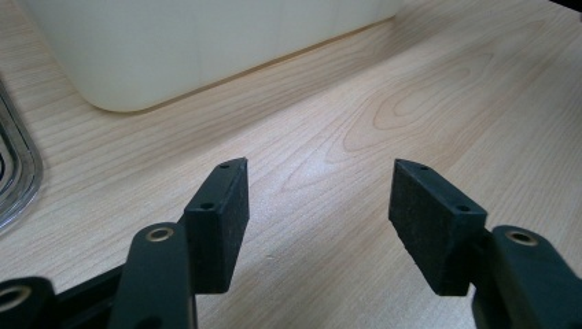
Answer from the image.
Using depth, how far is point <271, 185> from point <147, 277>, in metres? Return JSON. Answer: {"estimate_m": 0.09}
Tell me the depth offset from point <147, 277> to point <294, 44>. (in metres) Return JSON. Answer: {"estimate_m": 0.15}
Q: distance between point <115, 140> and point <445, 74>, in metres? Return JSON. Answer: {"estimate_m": 0.23}
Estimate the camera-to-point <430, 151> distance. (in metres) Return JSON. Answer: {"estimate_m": 0.17}
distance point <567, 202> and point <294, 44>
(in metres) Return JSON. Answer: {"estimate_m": 0.19}
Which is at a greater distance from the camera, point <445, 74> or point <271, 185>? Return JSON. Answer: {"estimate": "point <445, 74>"}
